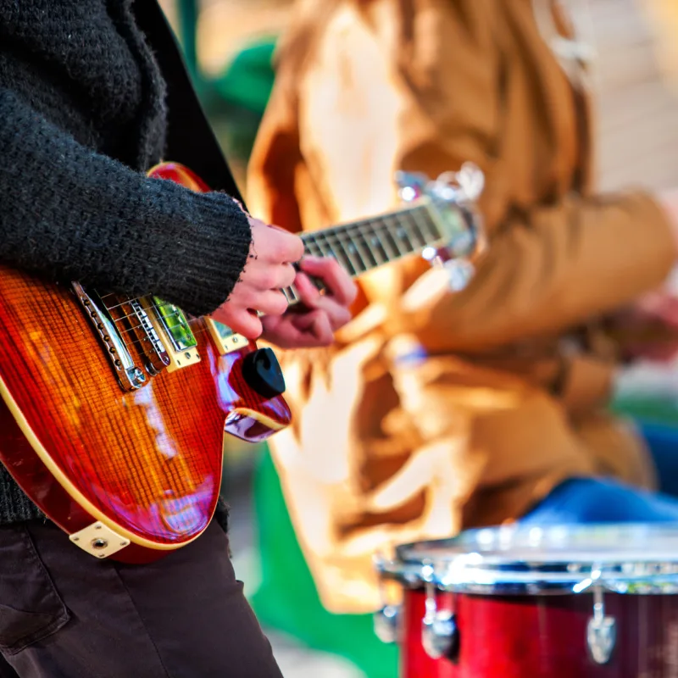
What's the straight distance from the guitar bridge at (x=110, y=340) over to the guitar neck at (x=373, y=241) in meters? roughly 0.41 m
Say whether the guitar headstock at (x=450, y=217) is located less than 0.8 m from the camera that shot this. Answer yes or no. no
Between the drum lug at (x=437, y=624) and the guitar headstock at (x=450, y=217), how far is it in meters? roughly 0.46 m
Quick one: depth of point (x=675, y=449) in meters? roughly 2.12 m
